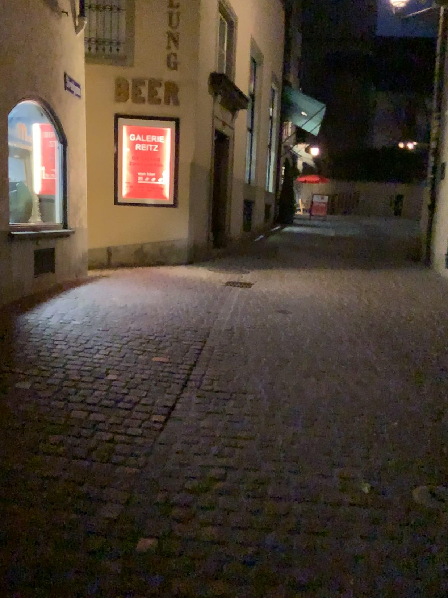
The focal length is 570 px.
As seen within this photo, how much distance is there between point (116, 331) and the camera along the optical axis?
4852mm

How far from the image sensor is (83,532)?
7.02 feet

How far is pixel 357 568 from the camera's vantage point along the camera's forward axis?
1997 mm

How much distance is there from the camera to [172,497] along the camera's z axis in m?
2.42

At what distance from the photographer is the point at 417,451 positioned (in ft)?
9.53

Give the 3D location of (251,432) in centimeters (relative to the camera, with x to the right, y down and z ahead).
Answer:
(15, 72, 310)

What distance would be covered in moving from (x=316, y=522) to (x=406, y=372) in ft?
7.13

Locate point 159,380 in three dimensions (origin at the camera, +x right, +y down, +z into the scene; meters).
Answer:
(-0.43, 0.54, 3.80)

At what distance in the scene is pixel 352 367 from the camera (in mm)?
4280

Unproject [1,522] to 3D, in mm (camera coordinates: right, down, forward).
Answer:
(-826, 829, 2104)

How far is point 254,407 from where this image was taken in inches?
136

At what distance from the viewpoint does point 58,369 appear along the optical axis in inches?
150

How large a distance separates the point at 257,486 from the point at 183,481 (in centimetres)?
33

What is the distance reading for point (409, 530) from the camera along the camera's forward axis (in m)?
2.23

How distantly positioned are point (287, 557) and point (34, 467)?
1.18 m

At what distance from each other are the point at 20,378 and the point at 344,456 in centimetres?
206
